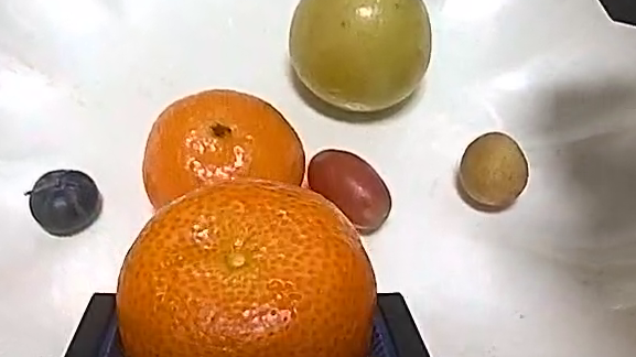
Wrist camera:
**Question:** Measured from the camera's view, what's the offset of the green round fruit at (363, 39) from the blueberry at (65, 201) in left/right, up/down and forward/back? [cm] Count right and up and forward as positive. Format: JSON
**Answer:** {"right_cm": 9.1, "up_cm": 5.0, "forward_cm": 0.5}

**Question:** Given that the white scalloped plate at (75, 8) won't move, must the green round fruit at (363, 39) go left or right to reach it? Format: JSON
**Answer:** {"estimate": "left"}

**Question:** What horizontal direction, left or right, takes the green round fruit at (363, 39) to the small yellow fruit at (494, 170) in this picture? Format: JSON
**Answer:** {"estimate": "right"}

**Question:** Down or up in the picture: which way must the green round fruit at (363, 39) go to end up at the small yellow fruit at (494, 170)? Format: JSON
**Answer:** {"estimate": "down"}

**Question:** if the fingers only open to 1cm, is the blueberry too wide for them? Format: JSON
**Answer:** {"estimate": true}

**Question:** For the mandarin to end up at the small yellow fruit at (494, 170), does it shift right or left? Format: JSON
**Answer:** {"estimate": "right"}

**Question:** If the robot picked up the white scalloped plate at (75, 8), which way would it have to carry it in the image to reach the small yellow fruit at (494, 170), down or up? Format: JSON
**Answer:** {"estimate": "down"}

